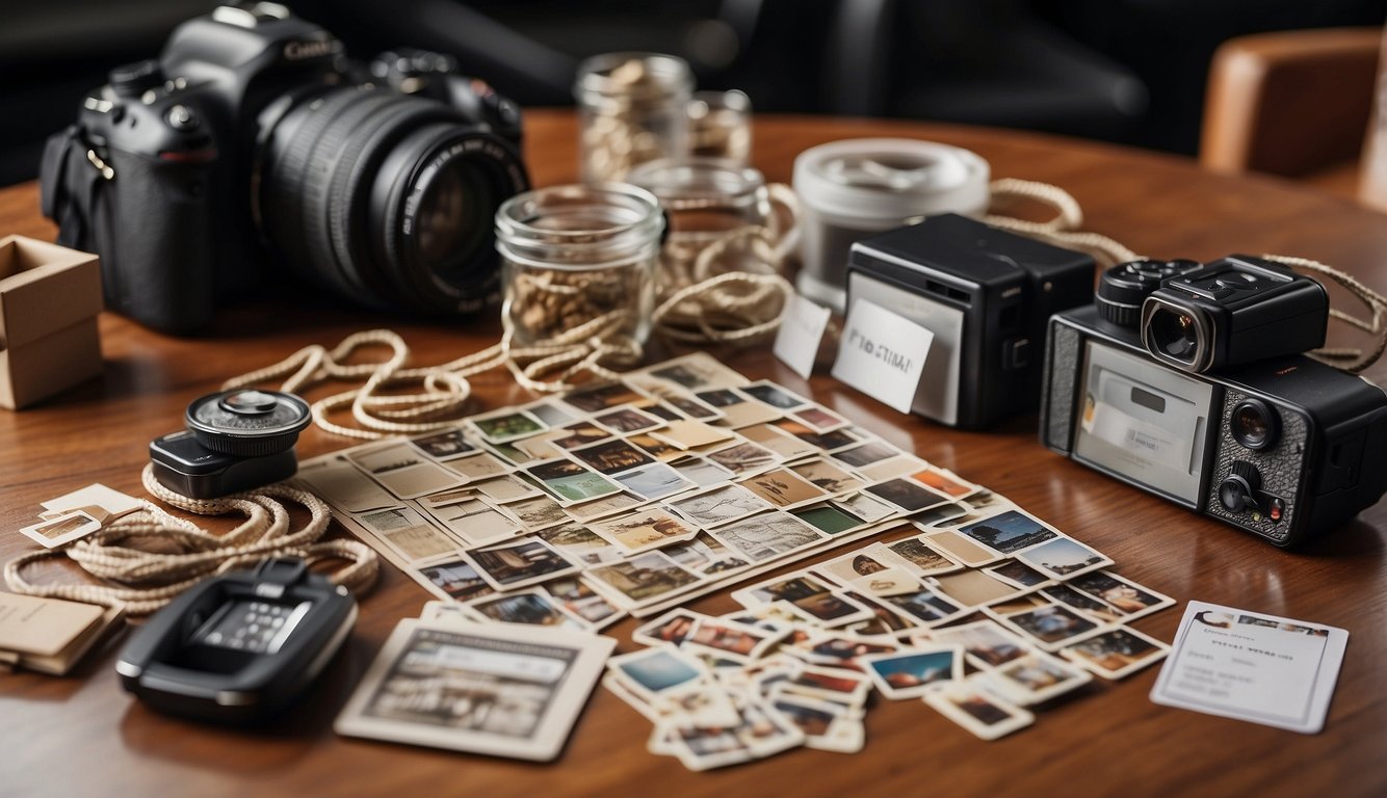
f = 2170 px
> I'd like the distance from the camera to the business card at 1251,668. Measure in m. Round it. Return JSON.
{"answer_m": 0.74}
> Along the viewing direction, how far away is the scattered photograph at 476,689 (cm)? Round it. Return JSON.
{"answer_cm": 72}
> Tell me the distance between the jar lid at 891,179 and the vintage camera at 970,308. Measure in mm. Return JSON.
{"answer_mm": 153}
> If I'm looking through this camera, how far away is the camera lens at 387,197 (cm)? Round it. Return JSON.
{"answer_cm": 97}
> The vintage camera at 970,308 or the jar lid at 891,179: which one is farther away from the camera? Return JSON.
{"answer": "jar lid"}
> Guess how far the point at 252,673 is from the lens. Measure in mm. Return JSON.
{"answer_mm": 702}
